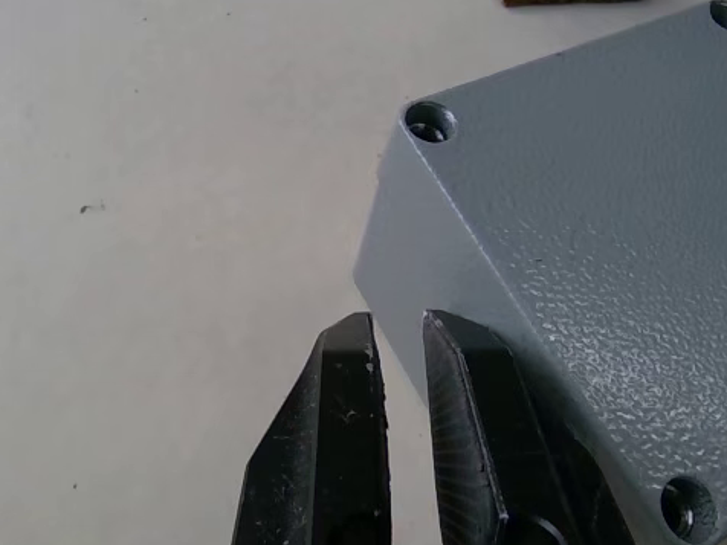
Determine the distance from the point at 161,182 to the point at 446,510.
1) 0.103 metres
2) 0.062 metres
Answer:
1) 0.103 metres
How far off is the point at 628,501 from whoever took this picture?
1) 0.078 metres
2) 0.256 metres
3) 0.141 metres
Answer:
1) 0.078 metres
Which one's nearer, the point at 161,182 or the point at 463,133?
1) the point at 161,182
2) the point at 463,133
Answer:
2) the point at 463,133
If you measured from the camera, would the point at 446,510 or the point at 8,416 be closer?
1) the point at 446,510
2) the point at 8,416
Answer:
1) the point at 446,510
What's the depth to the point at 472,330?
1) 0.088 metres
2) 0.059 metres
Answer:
1) 0.088 metres
